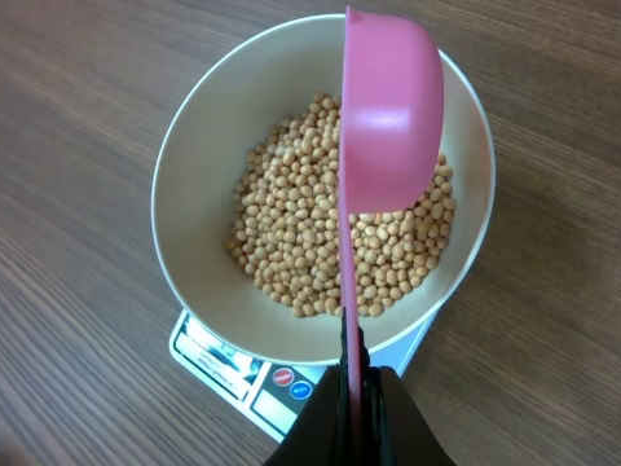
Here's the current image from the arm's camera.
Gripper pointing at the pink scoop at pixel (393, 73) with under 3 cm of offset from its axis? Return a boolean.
false

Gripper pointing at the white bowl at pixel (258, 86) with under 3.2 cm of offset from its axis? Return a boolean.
false

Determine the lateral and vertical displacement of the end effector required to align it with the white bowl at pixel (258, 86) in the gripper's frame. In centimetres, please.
left by 6.0 cm; up by 4.8 cm

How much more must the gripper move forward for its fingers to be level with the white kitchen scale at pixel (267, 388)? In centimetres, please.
13.0 cm

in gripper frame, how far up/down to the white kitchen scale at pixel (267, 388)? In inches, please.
down by 5.2 in

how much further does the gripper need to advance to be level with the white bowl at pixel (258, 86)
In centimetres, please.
17.7 cm

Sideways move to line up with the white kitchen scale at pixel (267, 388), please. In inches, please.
left by 2.4 in

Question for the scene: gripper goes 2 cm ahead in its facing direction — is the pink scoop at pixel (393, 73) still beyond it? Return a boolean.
true

